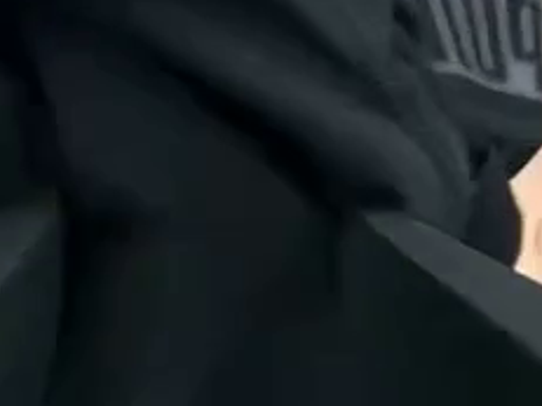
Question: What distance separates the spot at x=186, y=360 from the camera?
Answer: 4.3 inches

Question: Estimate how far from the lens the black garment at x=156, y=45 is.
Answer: 4.3 inches

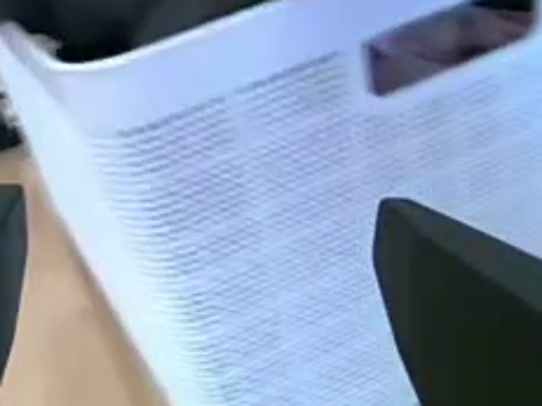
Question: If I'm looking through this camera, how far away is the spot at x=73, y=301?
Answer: 19.5 inches

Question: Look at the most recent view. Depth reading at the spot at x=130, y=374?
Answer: 17.0 inches

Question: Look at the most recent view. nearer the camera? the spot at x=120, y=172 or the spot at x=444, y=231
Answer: the spot at x=444, y=231

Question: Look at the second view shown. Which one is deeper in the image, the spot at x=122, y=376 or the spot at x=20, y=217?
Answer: the spot at x=122, y=376

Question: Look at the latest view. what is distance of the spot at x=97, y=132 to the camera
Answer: 9.5 inches

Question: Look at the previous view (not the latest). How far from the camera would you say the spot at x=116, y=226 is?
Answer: 4.2 inches

